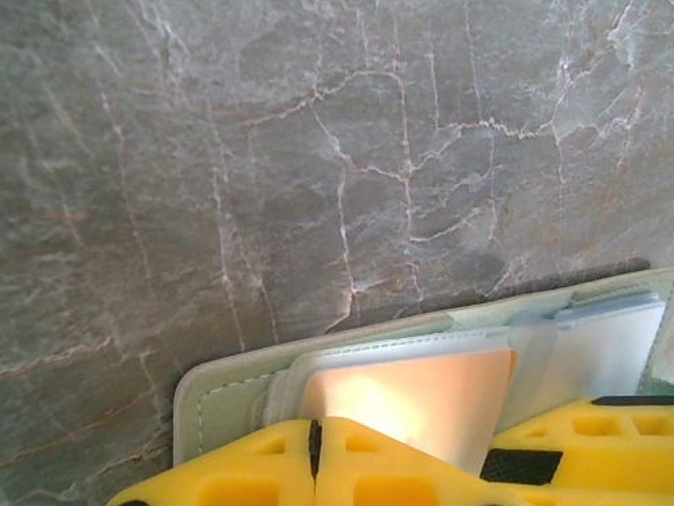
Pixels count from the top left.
Q: Depth of point (198, 355) from the viewer?
A: 1.8 in
B: 1.0 in
C: 3.1 in
A: C: 3.1 in
Q: Depth of point (306, 475) from the viewer?
A: 2.8 in
B: 0.6 in
C: 0.3 in
D: 1.3 in
A: A: 2.8 in
Q: Depth of point (451, 434) from the viewer?
A: 1.9 in
B: 4.6 in
C: 1.2 in
D: 3.0 in
A: B: 4.6 in
Q: Depth of point (453, 137) from the viewer?
A: 2.7 in
B: 5.4 in
C: 3.8 in
D: 1.9 in
A: C: 3.8 in
Q: Depth of point (525, 254) from the viewer?
A: 4.8 in
B: 26.7 in
C: 15.1 in
D: 8.6 in
A: A: 4.8 in
